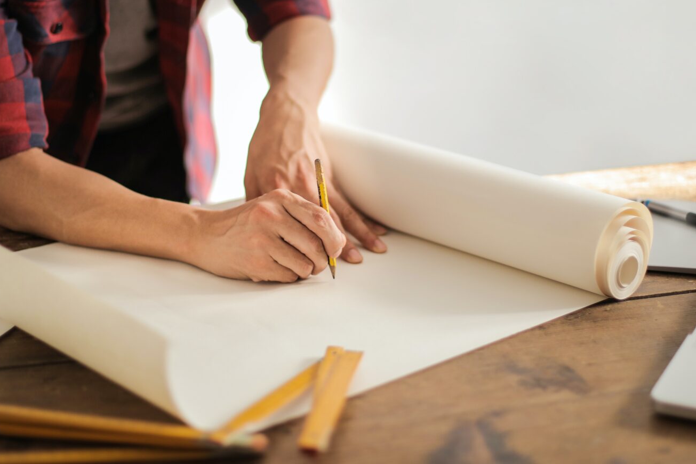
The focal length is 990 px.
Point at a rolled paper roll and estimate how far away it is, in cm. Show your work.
Pixel: (496, 212)
Endpoints: (330, 153), (646, 261)
Size in pixels = √((646 − 330)² + (261 − 153)²) = 334 px
Real size ≈ 40.4 cm
Depth = focal length × real size ÷ size in pixels = 990 × 40.4 ÷ 334 = 119.7 cm
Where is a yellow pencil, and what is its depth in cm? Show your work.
Pixel: (324, 204)
Endpoints: (318, 160), (333, 278)
Size in pixels = √((333 − 318)² + (278 − 160)²) = 119 px
Real size ≈ 14.3 cm
Depth = focal length × real size ÷ size in pixels = 990 × 14.3 ÷ 119 = 119.0 cm
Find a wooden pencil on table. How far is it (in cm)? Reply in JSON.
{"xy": [85, 426], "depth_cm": 85.9}
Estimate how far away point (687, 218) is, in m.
1.262
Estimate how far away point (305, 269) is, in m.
1.153
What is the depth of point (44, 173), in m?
1.268
